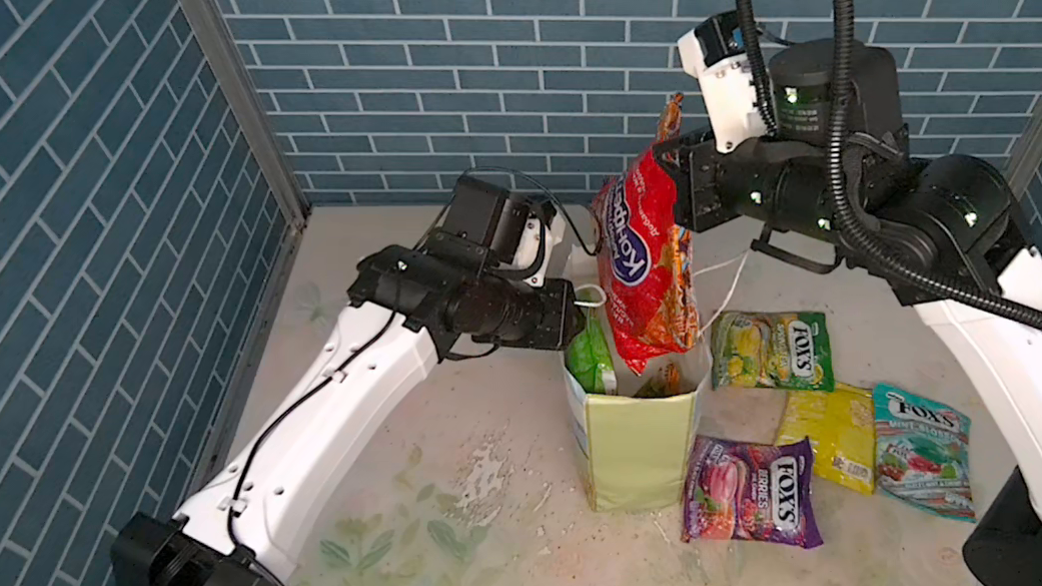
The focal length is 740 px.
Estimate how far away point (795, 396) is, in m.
0.987
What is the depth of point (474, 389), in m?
1.004
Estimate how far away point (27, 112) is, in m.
0.699
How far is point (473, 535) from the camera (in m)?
0.889
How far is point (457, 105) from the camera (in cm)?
111.4
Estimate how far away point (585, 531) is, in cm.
89.4
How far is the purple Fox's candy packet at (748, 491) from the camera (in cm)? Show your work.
Real span: about 15.6 cm
Edge pixels: (683, 488), (814, 494)
Span in the image = sqrt((814 - 683)^2 + (494 - 488)^2) = 131 px
Depth = focal length * real span / span in the image = 740 * 15.6 / 131 = 88.1 cm
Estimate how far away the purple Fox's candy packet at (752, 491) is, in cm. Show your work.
Real span: about 12.0 cm
Edge pixels: (750, 540), (754, 442)
Span in the image = sqrt((754 - 750)^2 + (540 - 442)^2) = 98 px
Depth = focal length * real span / span in the image = 740 * 12.0 / 98 = 90.6 cm
